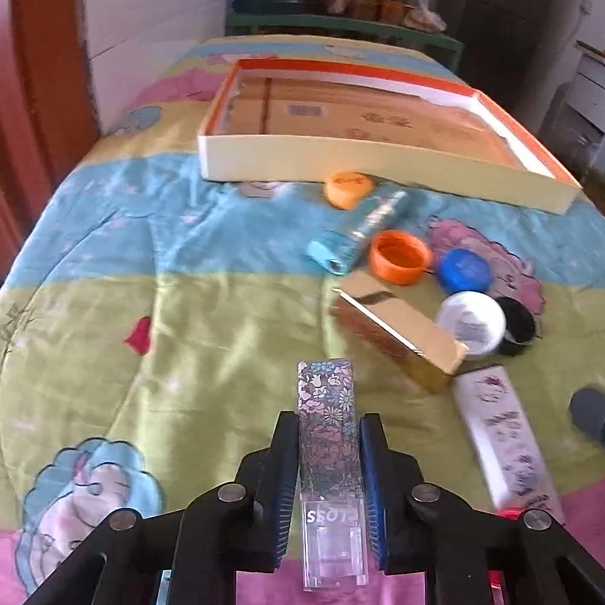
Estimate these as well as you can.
how long the gold box at pixel 428,353 in real life
Use millimeters. Just the number.
Answer:
61
Not the length, the width: how wide is the gold box at pixel 428,353 in millimeters? Just the number.
Answer:
23
Would you say the gold box at pixel 428,353 or the orange lid at pixel 346,189 is farther from the camera?
Answer:
orange lid
What depth would a depth sensor at the camera report for the white lid at pixel 471,316 in millimeters? Just the number.
Answer:
159
